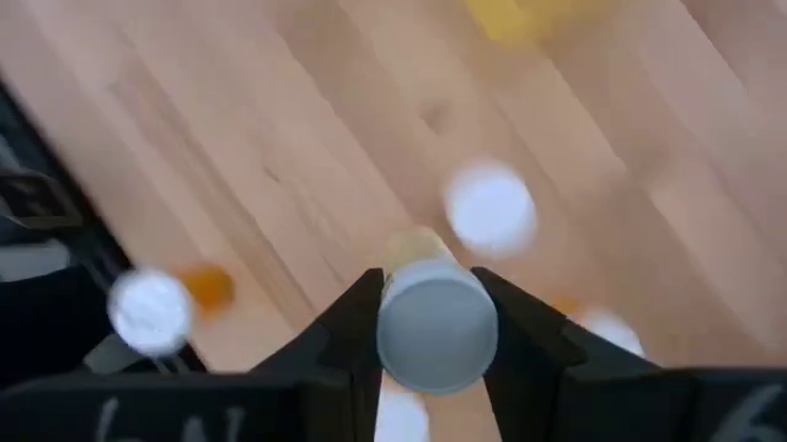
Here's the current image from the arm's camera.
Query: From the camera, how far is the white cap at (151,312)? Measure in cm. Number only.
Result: 22.0
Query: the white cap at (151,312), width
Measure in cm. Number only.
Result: 4.8
